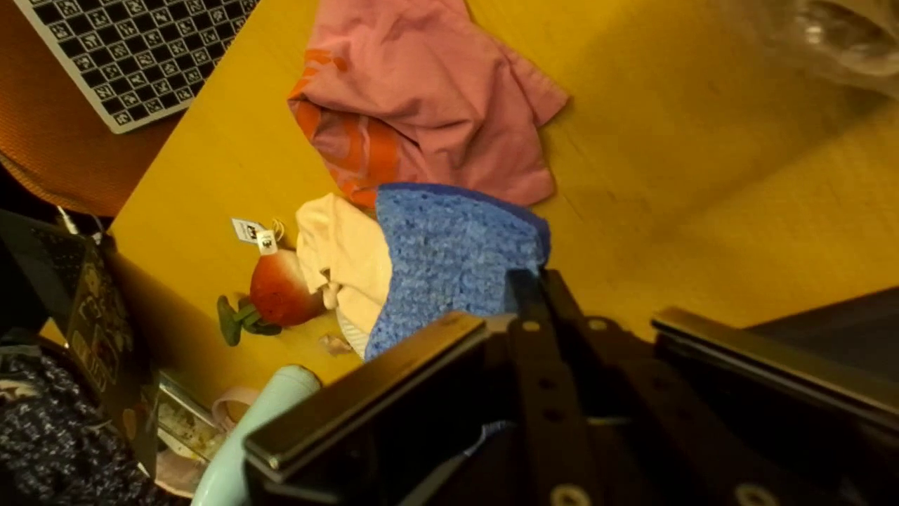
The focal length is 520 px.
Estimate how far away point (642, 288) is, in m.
0.444
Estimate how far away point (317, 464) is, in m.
0.083
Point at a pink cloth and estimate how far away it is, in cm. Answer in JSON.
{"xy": [423, 104], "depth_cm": 34.3}
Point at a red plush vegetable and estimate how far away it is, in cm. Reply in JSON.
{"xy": [289, 306], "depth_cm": 53.8}
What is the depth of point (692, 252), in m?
0.408
